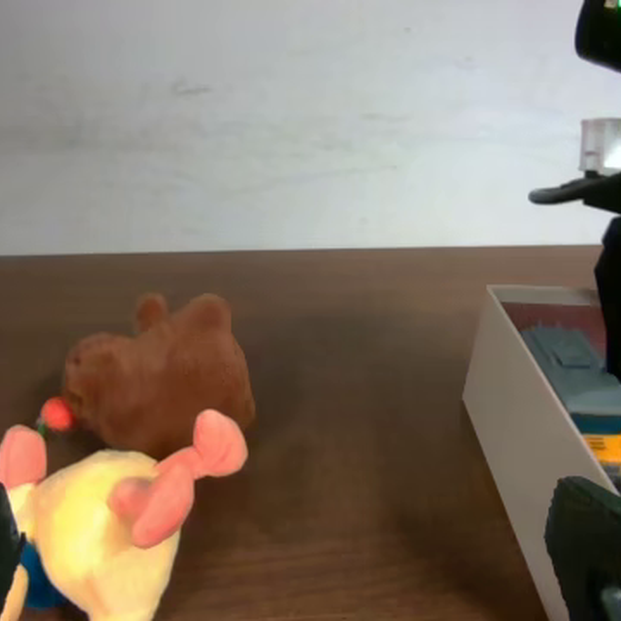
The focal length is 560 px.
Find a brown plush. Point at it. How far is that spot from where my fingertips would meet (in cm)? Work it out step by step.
Where the fingertips would meet: at (282, 510), depth: about 9.5 cm
Brown plush: at (150, 378), depth: about 32.3 cm
Forward = object depth - fingertip depth = 32.3 - 9.5 = 22.8 cm
Right of the fingertips: about -7.8 cm
Down from the fingertips: about 0.5 cm
Total distance = sqrt(forward^2 + right^2 + down^2) = sqrt(22.8^2 + (-7.8)^2 + 0.5^2) = 24.1 cm
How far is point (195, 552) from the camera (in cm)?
28.8
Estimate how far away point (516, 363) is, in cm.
29.8
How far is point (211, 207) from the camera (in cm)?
60.0
